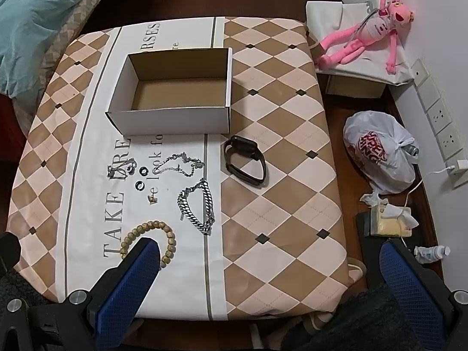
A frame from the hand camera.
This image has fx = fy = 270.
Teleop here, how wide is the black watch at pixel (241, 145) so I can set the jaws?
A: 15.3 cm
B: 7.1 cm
B
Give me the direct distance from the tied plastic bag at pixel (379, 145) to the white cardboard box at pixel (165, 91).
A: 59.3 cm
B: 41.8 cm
A
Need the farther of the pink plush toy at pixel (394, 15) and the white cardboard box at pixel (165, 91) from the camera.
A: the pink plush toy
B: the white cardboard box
A
